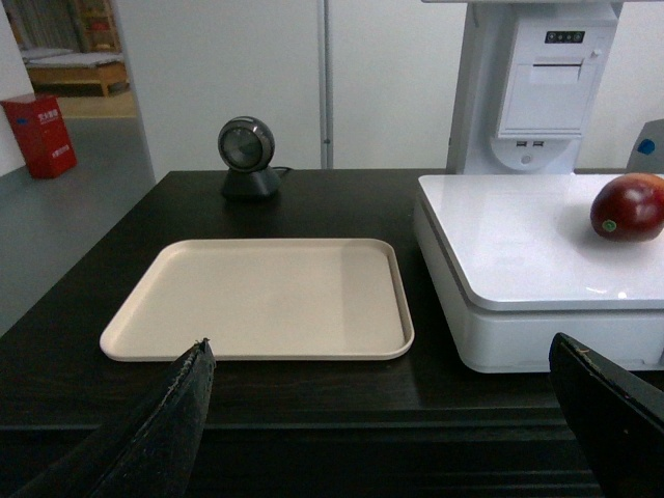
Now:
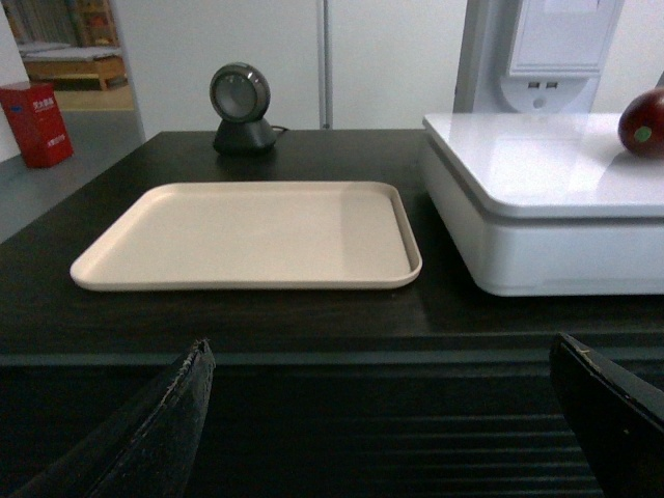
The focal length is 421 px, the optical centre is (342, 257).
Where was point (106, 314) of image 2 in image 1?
[134, 386]
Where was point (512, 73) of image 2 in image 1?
[500, 135]
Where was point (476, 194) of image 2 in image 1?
[461, 282]
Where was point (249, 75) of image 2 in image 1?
[254, 129]
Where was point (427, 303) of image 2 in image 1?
[418, 374]
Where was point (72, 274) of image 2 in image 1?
[101, 344]
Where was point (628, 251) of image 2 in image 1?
[593, 337]
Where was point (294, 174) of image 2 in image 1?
[297, 225]
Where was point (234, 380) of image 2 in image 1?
[249, 446]
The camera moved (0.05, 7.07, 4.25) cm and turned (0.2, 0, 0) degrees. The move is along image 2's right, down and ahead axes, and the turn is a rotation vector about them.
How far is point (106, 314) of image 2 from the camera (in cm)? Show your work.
Same point in image 1: (134, 386)
Lens distortion: small
Corrected for the turn = (134, 386) rotated by (-0.2, 0, 0) degrees = (134, 388)
Shift in y = 388 - 314 = 74 px
Pixels from centre = 388 - 257 = 131 px
Depth = (focal length * move down - pixels from centre * move ahead) / shift = (421 * 7.07 - 131 * 4.25) / 74 = (2976.47 - 556.75) / 74 = 2419.72 / 74 = 32.7 cm
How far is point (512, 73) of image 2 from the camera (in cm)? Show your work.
Same point in image 1: (500, 135)
Lens distortion: small
Corrected for the turn = (500, 135) rotated by (-0.2, 0, 0) degrees = (500, 137)
Shift in y = 137 - 73 = 64 px
Pixels from centre = 137 - 257 = -120 px
Depth = (focal length * move down - pixels from centre * move ahead) / shift = (421 * 7.07 - (-120) * 4.25) / 64 = (2976.47 - (-510)) / 64 = 3486.47 / 64 = 54.5 cm
